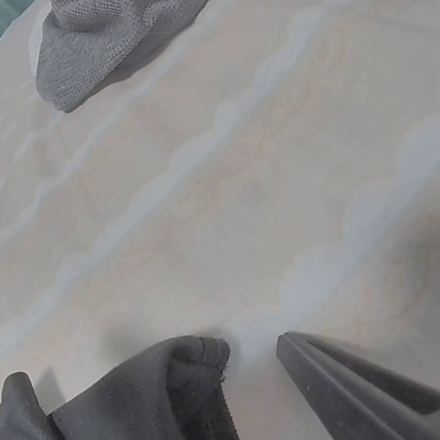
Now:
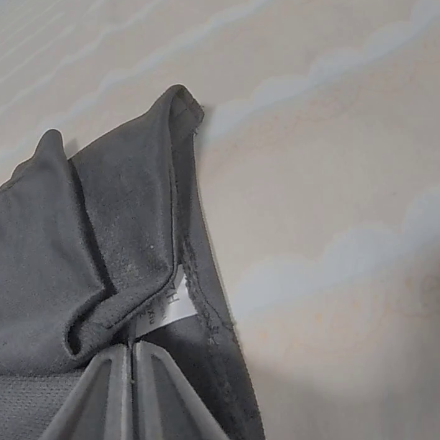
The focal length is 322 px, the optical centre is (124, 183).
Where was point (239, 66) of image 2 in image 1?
[241, 240]
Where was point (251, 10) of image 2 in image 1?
[221, 140]
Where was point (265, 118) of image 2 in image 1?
[312, 329]
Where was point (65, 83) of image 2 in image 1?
[13, 273]
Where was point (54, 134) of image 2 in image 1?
[20, 379]
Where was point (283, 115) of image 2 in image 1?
[336, 319]
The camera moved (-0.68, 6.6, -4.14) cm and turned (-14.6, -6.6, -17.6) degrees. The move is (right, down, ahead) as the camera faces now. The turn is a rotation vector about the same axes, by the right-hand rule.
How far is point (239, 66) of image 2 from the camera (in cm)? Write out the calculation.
Same point in image 1: (241, 240)
Lens distortion: too large to triangulate
Estimated depth ≈ 15.3 cm
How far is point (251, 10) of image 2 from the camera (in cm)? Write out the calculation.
Same point in image 1: (221, 140)
Lens distortion: too large to triangulate
Estimated depth ≈ 17.0 cm
